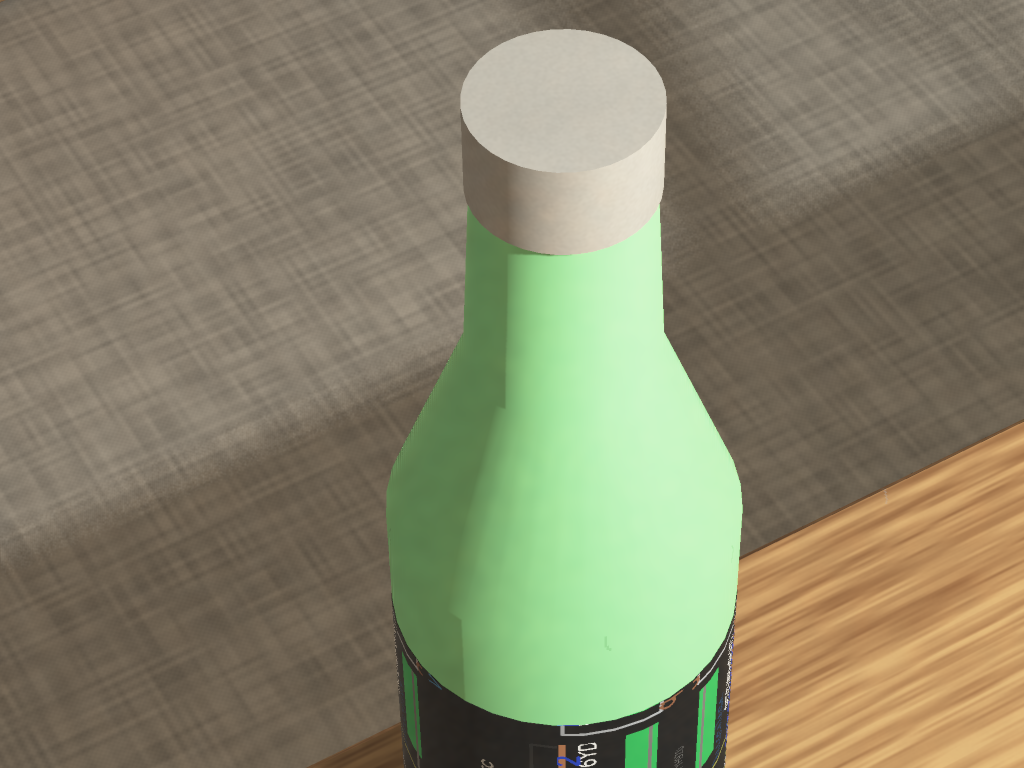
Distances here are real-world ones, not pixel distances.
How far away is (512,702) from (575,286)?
0.09 meters

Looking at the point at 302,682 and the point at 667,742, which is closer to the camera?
the point at 667,742

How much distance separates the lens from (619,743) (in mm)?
516

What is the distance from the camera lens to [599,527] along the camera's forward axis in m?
0.48

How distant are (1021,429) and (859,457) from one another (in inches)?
31.02

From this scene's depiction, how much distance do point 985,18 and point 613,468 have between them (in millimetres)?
1257

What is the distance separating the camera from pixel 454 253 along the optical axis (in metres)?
1.58

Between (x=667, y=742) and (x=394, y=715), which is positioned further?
(x=394, y=715)

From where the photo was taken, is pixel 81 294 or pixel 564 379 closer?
pixel 564 379

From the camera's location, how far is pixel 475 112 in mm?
439

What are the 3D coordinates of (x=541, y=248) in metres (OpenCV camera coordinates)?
(0.004, -0.020, 0.443)

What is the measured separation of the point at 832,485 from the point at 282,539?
26.7cm

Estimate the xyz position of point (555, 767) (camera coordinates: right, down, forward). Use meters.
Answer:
(0.007, 0.065, 0.519)

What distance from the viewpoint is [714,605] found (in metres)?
0.51

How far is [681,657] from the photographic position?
507 mm

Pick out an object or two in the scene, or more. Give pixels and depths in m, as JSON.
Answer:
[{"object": "bottle", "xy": [564, 450], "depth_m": 0.474}]

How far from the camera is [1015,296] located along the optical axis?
5.096 feet

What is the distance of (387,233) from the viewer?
5.212 ft
